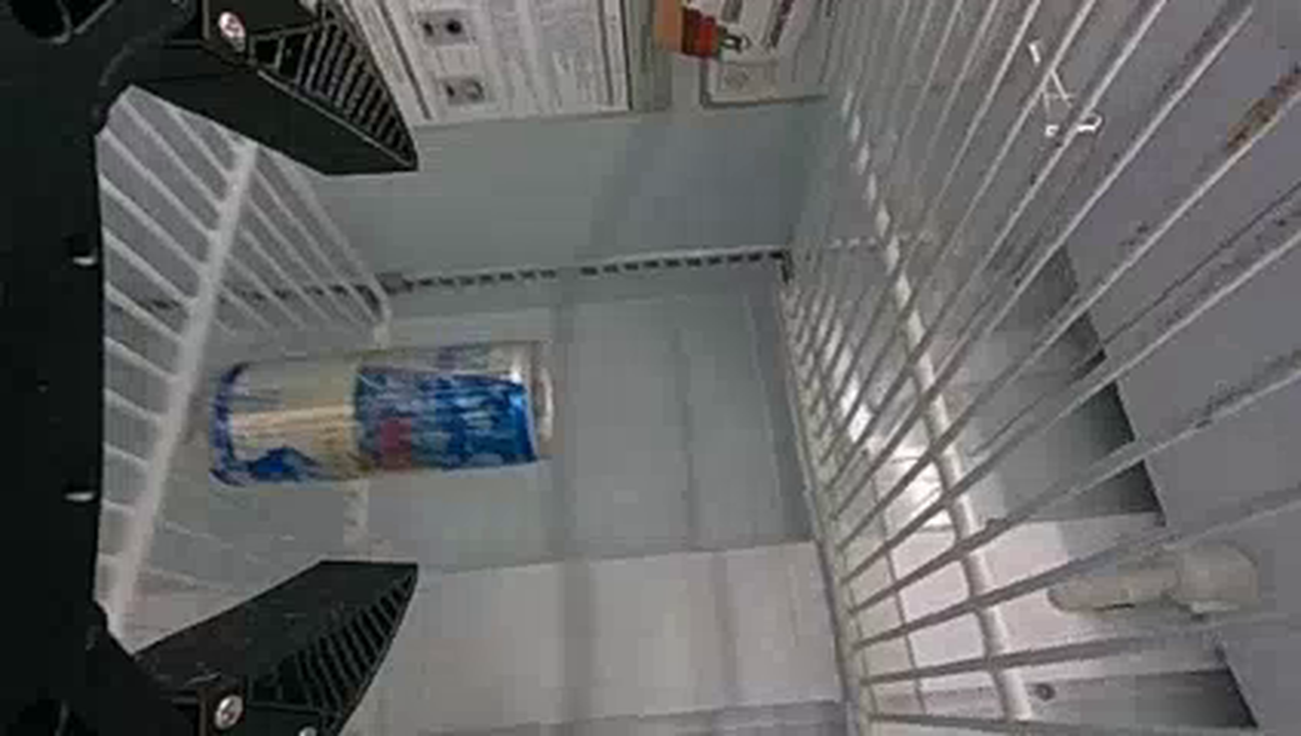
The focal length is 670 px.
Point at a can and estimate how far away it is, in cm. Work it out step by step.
Position in the image: (342, 418)
Edges: (375, 355), (385, 471)
Size in pixels = √((385 - 375)² + (471 - 355)²) = 116 px
True size ≈ 4.6 cm
Depth = focal length · true size / size in pixels = 670 · 4.6 / 116 = 26.6 cm
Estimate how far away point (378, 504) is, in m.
0.417
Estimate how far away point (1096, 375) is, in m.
0.139
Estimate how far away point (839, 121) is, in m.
0.316
